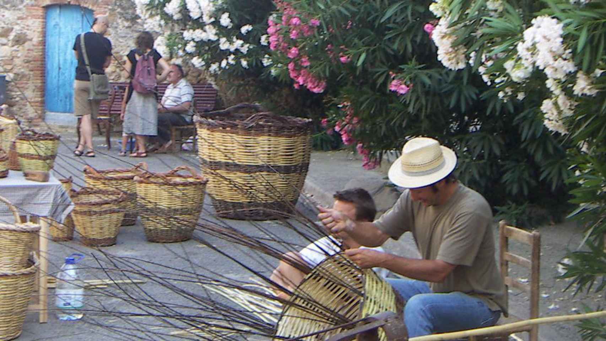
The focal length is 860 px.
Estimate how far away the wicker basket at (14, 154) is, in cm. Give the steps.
Edge pixels: (12, 141), (15, 170)
Real size ≈ 22.6 cm
Size in pixels = √((15 - 12)² + (170 - 141)²) = 29 px
Depth = focal length × real size / size in pixels = 860 × 22.6 / 29 = 670.2 cm
